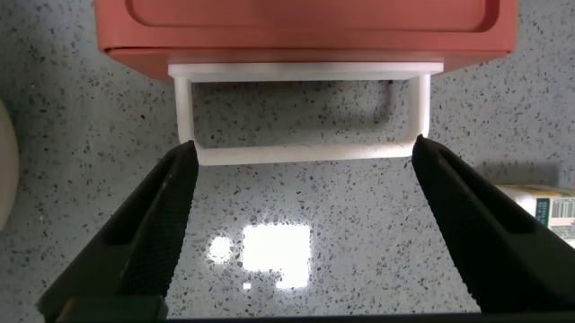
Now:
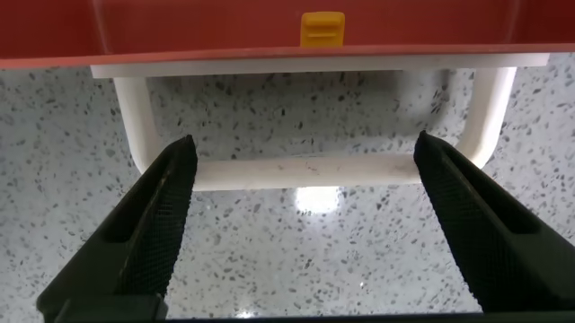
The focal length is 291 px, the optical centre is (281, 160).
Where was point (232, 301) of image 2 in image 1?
out of view
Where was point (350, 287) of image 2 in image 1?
out of view
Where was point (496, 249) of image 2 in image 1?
on the gripper
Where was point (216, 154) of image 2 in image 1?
[234, 309]
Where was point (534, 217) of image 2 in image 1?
on the gripper
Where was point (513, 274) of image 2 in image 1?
on the gripper
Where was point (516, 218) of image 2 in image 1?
on the gripper
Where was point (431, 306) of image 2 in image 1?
out of view
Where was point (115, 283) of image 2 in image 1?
on the gripper
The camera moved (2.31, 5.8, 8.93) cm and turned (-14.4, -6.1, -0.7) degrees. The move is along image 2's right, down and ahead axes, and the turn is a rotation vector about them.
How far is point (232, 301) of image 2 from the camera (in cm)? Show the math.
In image 1: out of view, so can't triangulate
Depth by eye ≈ 18.9 cm
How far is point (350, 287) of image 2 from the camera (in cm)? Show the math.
In image 1: out of view, so can't triangulate
Depth by eye ≈ 18.7 cm
